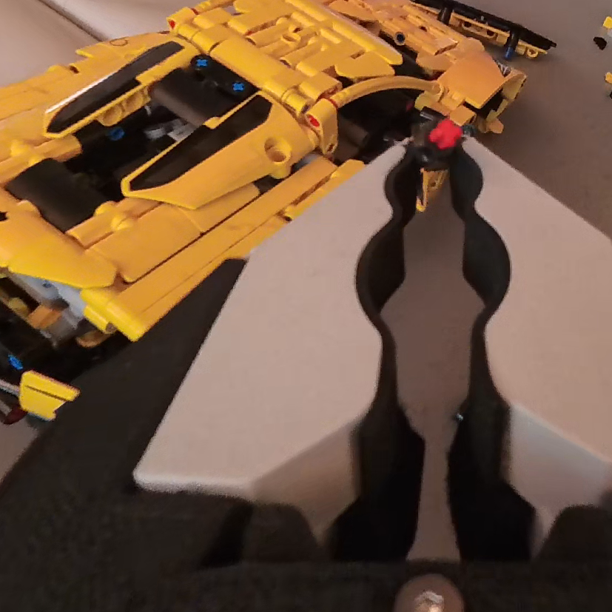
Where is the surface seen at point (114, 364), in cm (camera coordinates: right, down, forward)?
(-2.3, 0.6, 8.7)

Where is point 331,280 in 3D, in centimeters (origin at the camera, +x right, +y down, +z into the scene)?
(0.5, -0.5, 9.3)

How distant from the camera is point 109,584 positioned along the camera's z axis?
0.217ft

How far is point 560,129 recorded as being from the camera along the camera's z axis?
12.62 inches

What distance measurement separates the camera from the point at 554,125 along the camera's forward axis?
12.68 inches

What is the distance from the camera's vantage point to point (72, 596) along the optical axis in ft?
0.217

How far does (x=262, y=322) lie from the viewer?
0.088m

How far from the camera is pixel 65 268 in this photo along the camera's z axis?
16.5 centimetres

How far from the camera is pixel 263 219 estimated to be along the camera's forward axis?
0.187m

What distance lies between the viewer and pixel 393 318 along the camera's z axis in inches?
9.10

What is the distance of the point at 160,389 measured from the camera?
0.271 ft
